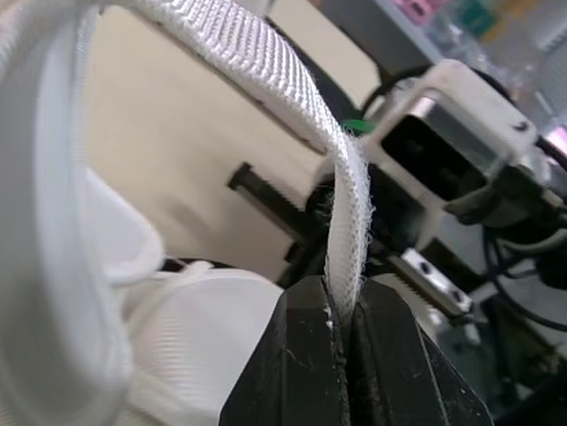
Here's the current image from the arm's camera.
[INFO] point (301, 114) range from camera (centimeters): 7.2
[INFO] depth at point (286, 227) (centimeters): 25.9
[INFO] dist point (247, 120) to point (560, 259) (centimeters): 24.0
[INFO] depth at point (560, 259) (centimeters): 37.7
